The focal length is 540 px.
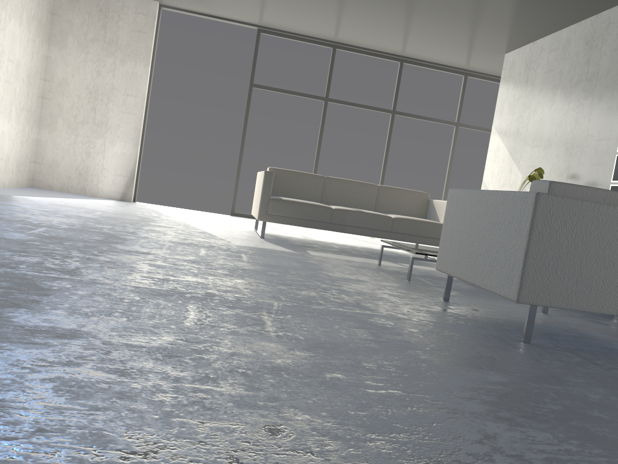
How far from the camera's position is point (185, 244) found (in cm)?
350

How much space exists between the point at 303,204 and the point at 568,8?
3.04 m

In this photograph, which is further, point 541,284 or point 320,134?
point 320,134

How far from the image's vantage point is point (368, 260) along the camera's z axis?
14.1 feet

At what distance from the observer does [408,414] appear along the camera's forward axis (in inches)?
47.0

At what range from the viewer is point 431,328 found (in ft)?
6.96

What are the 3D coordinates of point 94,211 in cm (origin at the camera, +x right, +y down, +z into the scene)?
(-190, -18, 475)

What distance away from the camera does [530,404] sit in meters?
1.39

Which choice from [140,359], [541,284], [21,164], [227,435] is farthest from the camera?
[21,164]

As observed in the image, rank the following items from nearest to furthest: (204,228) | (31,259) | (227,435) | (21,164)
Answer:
(227,435)
(31,259)
(204,228)
(21,164)

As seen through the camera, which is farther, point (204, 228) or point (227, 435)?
point (204, 228)

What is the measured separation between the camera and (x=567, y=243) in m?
2.09

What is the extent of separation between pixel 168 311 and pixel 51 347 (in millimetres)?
514

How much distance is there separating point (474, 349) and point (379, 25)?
16.9ft

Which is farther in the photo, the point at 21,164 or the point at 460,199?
the point at 21,164

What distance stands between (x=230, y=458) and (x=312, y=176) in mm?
4544

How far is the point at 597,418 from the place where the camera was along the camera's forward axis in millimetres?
1358

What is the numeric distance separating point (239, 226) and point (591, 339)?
3857 millimetres

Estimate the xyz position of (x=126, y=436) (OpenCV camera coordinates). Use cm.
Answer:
(-31, 34, 90)

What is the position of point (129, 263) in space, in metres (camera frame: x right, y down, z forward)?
(-0.84, 0.15, 2.51)

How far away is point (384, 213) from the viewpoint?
5.29 meters

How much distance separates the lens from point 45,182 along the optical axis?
657 centimetres

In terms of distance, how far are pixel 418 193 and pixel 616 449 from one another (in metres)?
4.47
